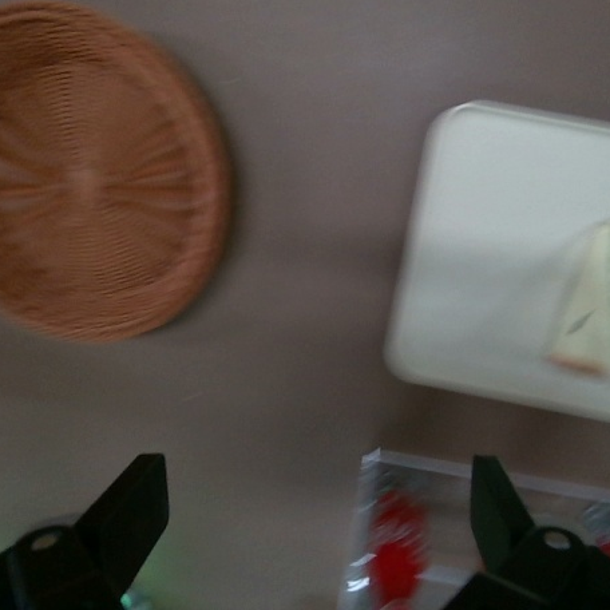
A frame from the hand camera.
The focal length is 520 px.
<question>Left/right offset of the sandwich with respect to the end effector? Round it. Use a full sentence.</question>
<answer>The off-center distance of the sandwich from the gripper centerline is 25 cm right.</answer>
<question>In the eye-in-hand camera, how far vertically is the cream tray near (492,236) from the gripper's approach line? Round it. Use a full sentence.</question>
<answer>In tool coordinates, the vertical delta from the gripper's pointing axis to the cream tray is 5 cm up.</answer>
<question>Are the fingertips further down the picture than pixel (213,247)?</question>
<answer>Yep.</answer>
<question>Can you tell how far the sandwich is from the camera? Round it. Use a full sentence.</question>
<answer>From where the picture was taken, the sandwich is about 49 cm away.</answer>
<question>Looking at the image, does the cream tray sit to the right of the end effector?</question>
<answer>Yep</answer>
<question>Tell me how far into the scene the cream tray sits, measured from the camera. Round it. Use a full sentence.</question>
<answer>The cream tray sits 48 cm from the camera.</answer>
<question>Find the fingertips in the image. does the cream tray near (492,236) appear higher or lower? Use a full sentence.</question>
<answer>In the image, the cream tray near (492,236) appears higher than the fingertips.</answer>
